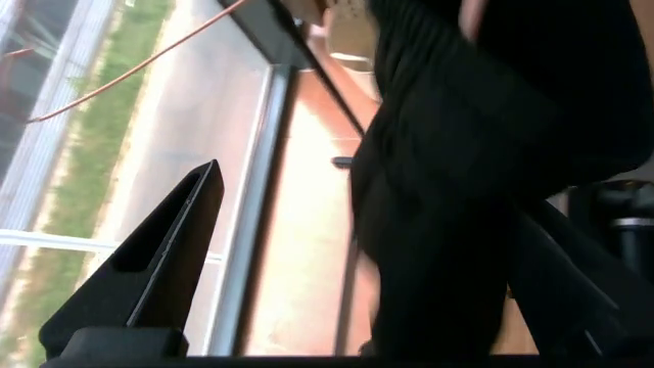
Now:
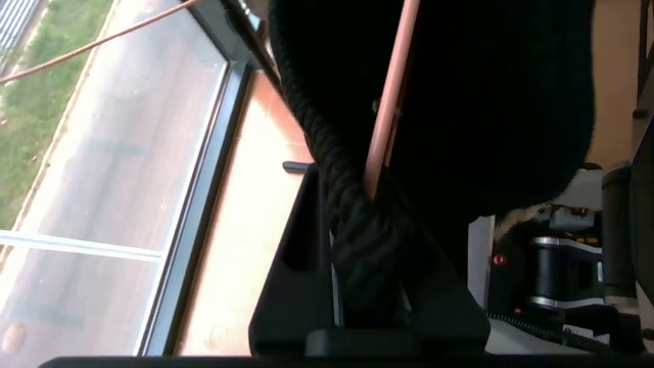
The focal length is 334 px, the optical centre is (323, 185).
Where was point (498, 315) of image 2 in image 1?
hidden
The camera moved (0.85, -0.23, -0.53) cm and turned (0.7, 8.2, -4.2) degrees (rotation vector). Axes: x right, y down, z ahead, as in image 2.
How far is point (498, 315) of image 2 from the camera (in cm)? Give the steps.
In image 1: hidden, so can't triangulate
Estimated depth: about 91.8 cm
